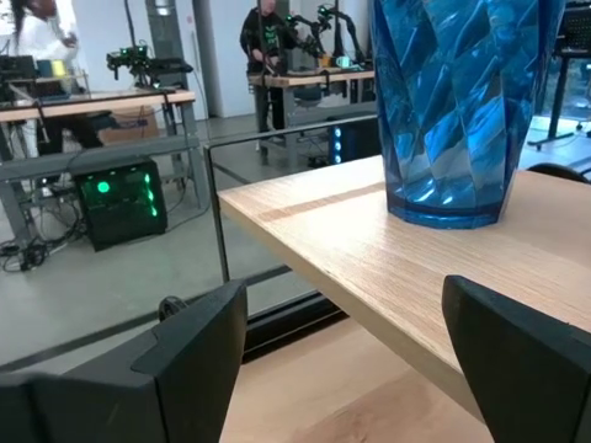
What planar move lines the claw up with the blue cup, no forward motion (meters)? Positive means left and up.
[-0.059, 0.048]

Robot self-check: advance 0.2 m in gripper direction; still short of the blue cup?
no

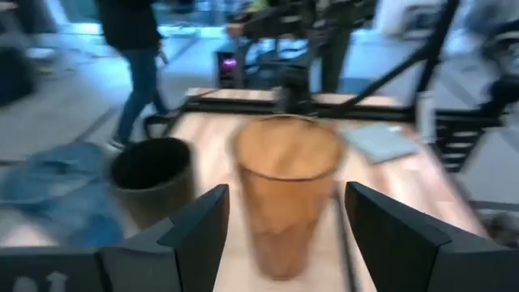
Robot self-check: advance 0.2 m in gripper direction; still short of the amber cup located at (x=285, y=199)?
no

